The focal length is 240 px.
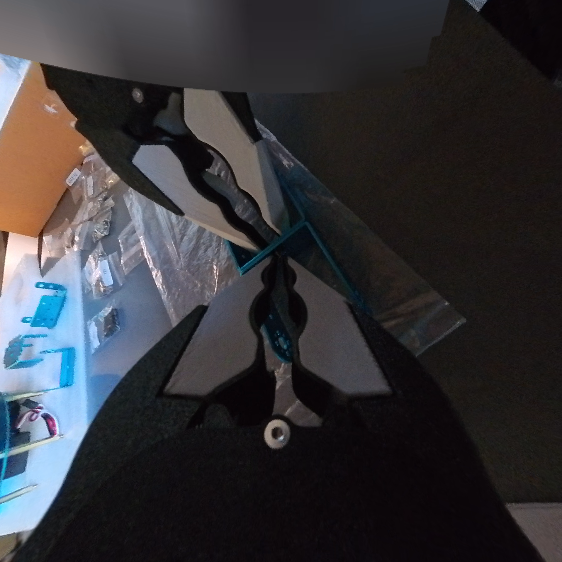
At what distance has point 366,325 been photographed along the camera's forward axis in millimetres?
86

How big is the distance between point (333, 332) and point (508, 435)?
0.316 ft

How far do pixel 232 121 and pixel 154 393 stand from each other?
0.127m

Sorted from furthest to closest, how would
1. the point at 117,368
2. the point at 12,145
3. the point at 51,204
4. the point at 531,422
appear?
the point at 51,204, the point at 12,145, the point at 117,368, the point at 531,422

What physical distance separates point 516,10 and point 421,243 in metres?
0.148

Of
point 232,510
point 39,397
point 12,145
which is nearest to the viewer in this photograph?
point 232,510

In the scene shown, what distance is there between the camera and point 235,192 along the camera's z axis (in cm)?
20.7

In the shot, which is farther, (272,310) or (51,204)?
(51,204)

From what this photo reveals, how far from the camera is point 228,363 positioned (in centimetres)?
7.1

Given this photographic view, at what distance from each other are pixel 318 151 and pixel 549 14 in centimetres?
14.2

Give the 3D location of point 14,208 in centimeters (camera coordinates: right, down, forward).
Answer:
(-42.1, -11.6, 37.4)

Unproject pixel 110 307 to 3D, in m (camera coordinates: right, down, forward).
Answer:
(-0.192, 0.029, 0.266)

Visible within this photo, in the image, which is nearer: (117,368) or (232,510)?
(232,510)

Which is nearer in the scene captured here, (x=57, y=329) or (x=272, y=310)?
(x=272, y=310)

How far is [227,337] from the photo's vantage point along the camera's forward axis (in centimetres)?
8.0

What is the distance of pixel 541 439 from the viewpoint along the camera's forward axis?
9.8 centimetres

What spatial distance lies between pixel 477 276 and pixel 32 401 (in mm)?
457

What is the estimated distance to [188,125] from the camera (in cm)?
12.5

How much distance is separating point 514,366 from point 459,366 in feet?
0.066

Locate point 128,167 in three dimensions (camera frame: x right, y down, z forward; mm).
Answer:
(-91, -68, 141)

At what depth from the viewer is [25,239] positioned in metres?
0.452

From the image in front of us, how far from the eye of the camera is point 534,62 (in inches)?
4.79

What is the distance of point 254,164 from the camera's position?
13.0cm
